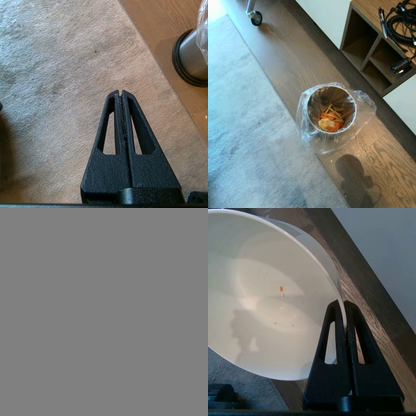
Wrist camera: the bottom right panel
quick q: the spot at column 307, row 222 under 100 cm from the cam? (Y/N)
Y
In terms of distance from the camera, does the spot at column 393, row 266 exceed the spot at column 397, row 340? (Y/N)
N
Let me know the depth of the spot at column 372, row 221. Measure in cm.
Roughly 40.7 cm
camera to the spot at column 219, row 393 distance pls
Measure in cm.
Roughly 56.8 cm
